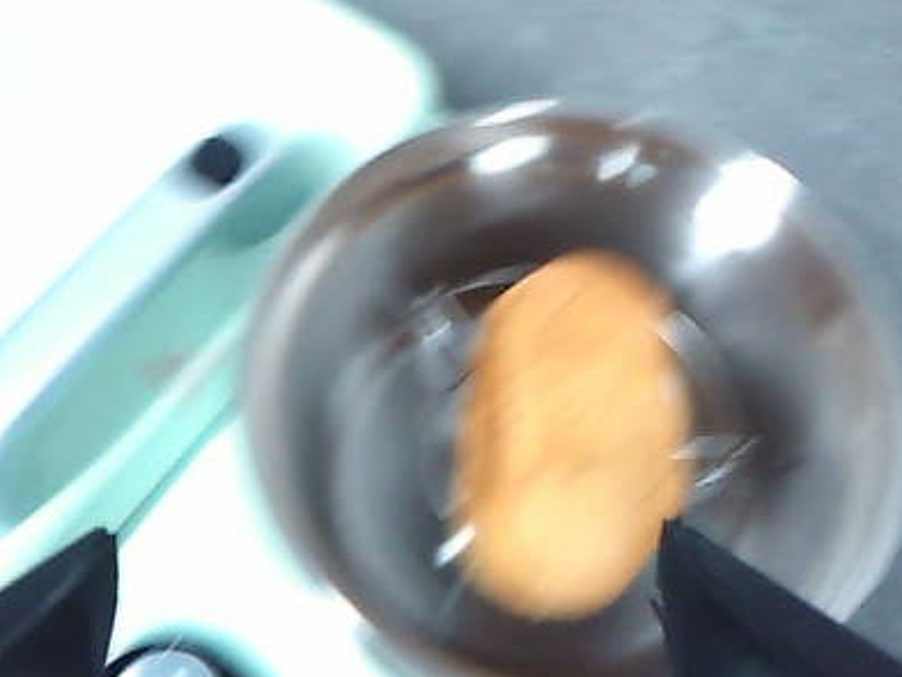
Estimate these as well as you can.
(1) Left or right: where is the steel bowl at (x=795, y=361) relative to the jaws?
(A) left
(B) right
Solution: (B)
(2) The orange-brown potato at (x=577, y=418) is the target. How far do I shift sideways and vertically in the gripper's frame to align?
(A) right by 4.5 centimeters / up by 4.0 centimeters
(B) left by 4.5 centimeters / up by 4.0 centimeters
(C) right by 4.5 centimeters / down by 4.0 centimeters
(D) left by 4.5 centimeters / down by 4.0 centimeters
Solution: (C)
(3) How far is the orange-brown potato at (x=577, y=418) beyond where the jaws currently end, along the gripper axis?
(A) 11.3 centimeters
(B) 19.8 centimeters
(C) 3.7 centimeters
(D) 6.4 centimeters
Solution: (A)
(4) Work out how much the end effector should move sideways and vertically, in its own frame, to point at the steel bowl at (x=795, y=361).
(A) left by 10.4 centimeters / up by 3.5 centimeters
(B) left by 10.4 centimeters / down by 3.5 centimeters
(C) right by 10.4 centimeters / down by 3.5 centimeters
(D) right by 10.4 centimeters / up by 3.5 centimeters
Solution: (C)
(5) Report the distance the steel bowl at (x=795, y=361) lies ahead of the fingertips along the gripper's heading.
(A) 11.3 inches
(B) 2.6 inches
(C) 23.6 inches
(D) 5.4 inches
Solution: (D)
